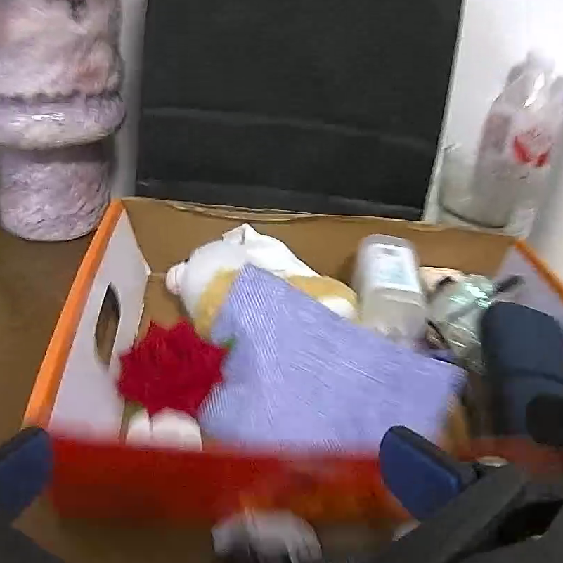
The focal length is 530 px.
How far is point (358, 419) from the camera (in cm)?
25.4
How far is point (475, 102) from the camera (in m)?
0.48
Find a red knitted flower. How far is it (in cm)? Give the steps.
Position in the image: (171, 370)
Endpoints: (145, 409), (195, 331)
Size in the image = sqrt((195 - 145)**2 + (409 - 331)**2) = 93 px
Real size ~ 5.1 cm
Depth = focal length * real size / size in the image = 530 * 5.1 / 93 = 29.1 cm
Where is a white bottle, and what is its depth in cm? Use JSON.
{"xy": [391, 282], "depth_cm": 31.0}
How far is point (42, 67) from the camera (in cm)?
36.0
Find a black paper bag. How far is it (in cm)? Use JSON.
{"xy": [300, 57], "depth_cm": 37.4}
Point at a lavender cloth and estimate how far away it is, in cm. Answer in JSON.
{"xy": [321, 374], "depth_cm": 26.9}
